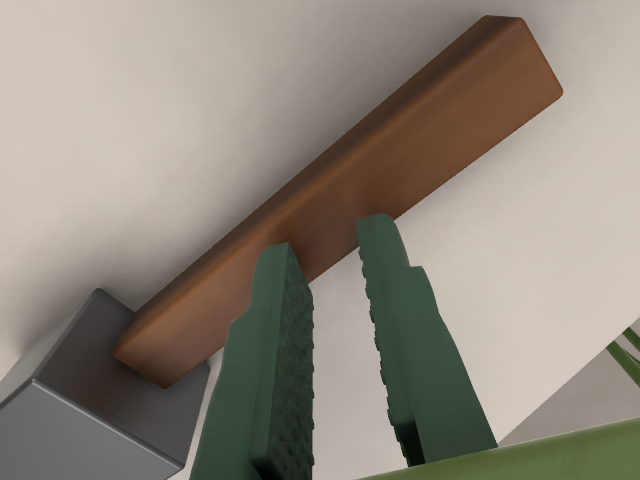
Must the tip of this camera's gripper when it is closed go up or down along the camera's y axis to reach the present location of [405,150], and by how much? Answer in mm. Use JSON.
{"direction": "up", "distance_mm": 25}

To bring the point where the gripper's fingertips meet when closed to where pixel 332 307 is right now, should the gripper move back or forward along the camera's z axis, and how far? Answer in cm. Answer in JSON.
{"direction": "forward", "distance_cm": 3.7}

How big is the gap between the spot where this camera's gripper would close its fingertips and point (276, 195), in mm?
25

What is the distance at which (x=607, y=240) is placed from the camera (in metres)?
0.171

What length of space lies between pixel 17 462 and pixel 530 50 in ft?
0.684

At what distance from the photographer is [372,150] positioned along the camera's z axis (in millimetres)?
124

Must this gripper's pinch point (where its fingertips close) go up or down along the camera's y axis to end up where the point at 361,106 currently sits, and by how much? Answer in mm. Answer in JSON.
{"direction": "up", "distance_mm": 43}

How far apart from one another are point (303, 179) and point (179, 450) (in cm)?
10.8

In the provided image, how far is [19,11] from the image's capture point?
0.420 ft

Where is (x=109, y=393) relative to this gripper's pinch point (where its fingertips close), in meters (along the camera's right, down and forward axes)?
(-0.077, 0.054, 0.003)

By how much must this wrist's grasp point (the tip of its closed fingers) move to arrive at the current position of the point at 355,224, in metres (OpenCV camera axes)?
(0.006, -0.003, -0.022)

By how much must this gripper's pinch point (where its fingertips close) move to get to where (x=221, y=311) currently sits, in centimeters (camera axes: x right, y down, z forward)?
(-3.8, 2.6, 0.5)

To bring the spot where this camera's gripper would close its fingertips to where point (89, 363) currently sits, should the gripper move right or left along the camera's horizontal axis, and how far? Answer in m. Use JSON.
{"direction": "left", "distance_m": 0.084}

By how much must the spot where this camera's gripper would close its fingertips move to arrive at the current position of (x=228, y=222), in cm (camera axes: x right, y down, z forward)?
(-3.8, -0.6, 1.7)

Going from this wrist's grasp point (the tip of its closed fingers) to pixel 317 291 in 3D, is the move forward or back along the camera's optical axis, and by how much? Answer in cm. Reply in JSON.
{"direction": "forward", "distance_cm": 3.3}

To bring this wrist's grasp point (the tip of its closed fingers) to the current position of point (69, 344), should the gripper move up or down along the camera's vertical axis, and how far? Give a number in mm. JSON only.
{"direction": "down", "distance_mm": 37}

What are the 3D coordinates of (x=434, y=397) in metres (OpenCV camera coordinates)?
(0.017, 0.024, 0.065)

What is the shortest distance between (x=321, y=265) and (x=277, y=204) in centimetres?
2.5

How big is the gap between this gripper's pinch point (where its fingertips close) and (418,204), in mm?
38

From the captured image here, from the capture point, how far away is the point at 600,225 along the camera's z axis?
0.549 ft
